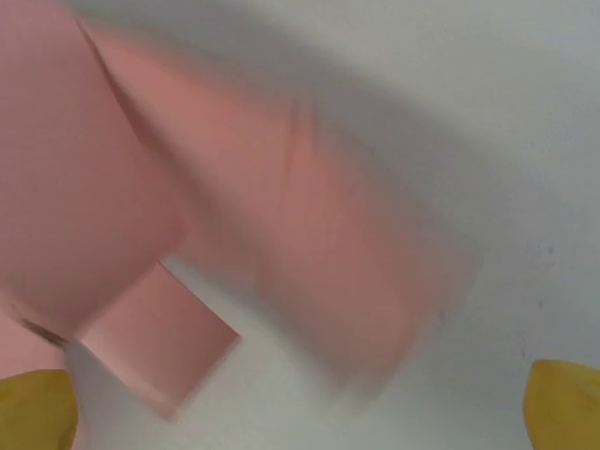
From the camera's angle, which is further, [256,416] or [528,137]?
[528,137]

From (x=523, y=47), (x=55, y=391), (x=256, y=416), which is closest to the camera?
(x=55, y=391)

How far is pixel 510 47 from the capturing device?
0.32 meters

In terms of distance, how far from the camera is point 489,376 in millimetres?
254

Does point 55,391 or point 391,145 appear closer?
point 55,391

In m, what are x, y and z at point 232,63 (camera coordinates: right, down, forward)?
(-0.040, -0.095, 0.294)

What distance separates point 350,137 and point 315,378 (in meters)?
0.13

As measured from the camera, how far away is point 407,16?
1.051 feet

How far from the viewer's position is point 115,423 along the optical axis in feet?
0.75

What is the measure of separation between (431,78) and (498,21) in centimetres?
7.1

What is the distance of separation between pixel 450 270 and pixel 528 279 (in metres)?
0.04

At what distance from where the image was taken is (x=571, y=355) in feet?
0.86

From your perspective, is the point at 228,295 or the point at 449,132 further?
the point at 449,132

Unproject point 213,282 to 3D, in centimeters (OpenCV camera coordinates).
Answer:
(-4.3, 2.8, 25.3)

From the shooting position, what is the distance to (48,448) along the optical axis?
0.289 ft

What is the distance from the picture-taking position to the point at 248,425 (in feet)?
0.77

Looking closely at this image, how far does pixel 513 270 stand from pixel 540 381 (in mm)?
194

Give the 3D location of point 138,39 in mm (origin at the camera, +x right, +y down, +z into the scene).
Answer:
(-95, -109, 292)

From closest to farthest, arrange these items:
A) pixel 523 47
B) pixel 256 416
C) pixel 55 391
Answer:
pixel 55 391 → pixel 256 416 → pixel 523 47

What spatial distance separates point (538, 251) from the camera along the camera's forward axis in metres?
0.28

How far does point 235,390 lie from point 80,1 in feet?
0.79

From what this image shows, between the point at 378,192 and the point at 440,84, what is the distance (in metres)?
0.09

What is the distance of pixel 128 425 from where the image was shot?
0.23 metres
